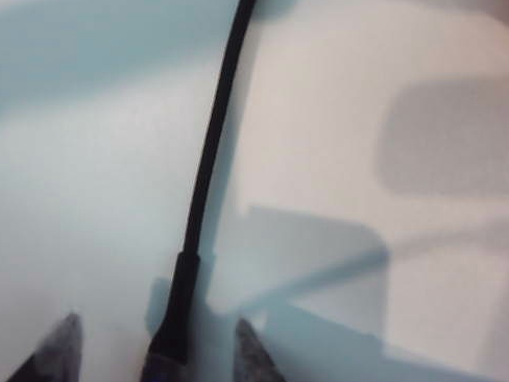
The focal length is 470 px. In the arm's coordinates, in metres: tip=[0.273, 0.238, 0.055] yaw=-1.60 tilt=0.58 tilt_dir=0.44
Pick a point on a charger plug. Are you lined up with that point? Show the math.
Charger plug: pixel (163, 362)
Spot straight below the gripper: (188, 286)
Offset right in the image: about -0.005 m
Offset up in the image: about -0.018 m
Image right, in the arm's axes = (cos(yaw), sin(yaw)) = (cos(-1.60), sin(-1.60)) = (-0.029, -1.000)
Image up, in the arm's axes = (-sin(yaw), cos(yaw)) = (1.000, -0.029)
Move = offset right * image right + offset up * image up = -0.005 * (-0.029, -1.000) + (-0.018) * (1.000, -0.029) = (-0.018, 0.006) m
New position = tip + move = (0.273, 0.238) + (-0.018, 0.006) = (0.255, 0.244) m
Length of the move = sqrt((-0.018)^2 + 0.006^2) = 0.019 m
Lined up (within 0.02 m)? 0.019 < 0.02, so yes
